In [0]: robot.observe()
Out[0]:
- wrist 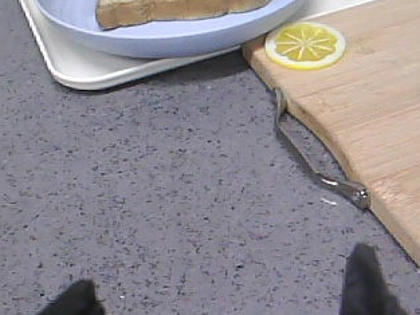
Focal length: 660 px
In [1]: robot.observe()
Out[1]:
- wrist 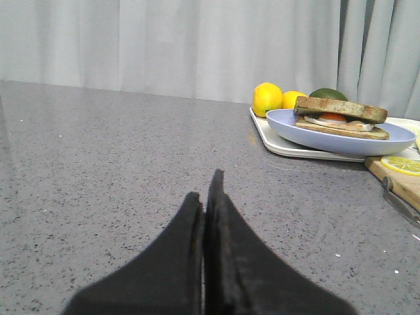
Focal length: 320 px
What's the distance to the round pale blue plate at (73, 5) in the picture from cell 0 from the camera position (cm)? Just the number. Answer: 54.0
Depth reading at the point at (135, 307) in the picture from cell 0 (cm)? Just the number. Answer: 33.7
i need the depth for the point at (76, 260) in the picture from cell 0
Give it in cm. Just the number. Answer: 36.4
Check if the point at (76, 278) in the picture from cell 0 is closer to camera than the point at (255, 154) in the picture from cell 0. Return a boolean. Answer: true
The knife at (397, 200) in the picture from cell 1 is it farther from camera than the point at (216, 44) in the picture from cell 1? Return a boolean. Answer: false
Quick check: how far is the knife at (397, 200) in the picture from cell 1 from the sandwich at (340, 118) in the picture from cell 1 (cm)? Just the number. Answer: 19.4
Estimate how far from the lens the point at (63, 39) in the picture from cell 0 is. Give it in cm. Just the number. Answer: 53.1
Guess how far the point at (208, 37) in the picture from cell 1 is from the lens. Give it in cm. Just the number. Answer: 74.5
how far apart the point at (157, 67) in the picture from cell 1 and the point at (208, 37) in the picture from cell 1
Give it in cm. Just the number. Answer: 13.9
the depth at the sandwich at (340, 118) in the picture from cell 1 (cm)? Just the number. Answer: 51.3
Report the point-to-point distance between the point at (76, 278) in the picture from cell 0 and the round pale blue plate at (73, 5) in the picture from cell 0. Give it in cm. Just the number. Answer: 26.6
